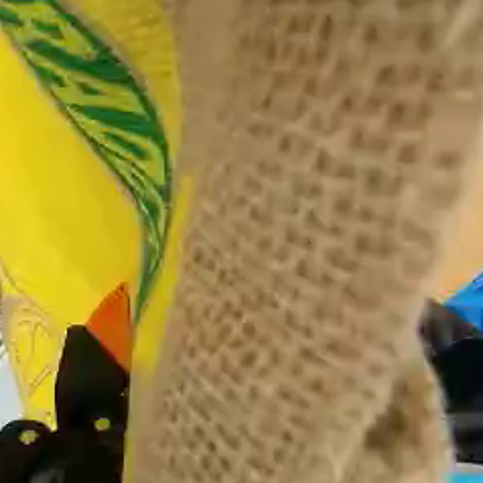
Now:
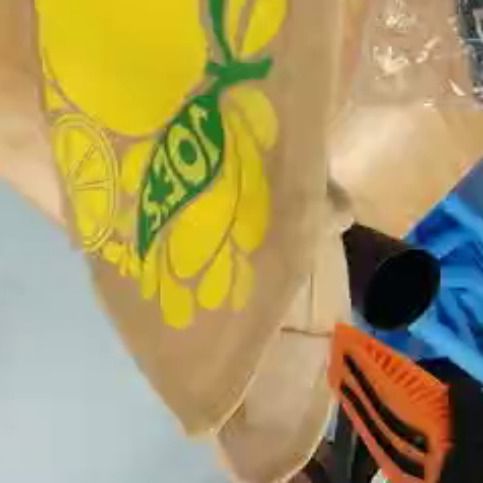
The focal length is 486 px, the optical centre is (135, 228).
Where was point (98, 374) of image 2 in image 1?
hidden
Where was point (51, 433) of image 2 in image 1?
hidden
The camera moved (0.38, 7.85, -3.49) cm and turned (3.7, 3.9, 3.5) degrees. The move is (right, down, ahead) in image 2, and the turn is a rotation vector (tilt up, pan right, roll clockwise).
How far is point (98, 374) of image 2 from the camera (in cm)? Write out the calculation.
In image 1: hidden, so can't triangulate
Depth: about 142.5 cm
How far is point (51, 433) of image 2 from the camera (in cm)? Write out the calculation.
In image 1: hidden, so can't triangulate
Depth: about 145.8 cm
